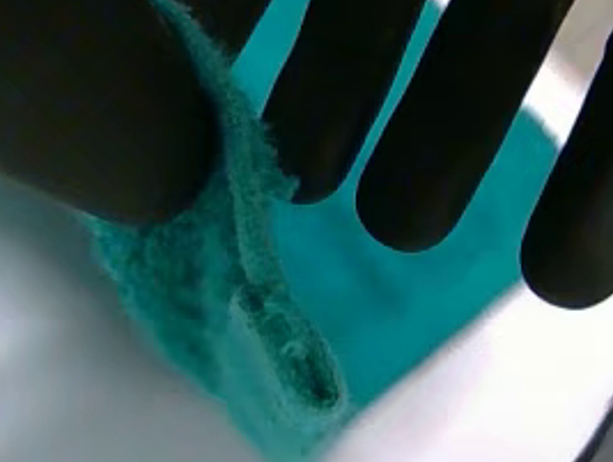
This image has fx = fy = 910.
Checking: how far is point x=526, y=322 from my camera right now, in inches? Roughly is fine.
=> 14 in
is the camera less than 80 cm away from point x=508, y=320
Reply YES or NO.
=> YES
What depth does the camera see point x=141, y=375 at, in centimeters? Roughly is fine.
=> 21 cm
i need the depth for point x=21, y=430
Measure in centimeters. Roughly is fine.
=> 19 cm
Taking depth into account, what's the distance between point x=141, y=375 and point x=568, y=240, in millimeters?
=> 113 mm
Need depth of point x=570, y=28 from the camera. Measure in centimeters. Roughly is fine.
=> 61 cm
